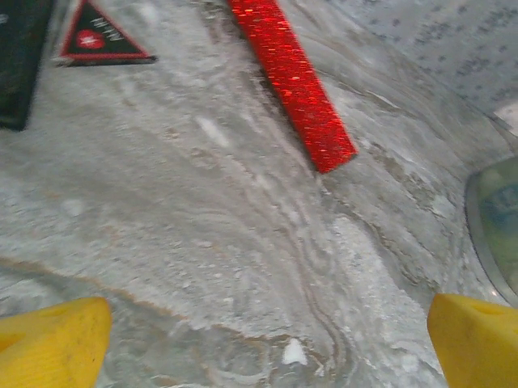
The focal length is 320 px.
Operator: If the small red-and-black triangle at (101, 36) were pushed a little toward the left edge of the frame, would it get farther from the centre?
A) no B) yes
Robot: B
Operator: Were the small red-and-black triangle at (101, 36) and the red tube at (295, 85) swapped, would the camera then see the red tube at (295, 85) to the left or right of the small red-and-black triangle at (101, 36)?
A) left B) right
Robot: A
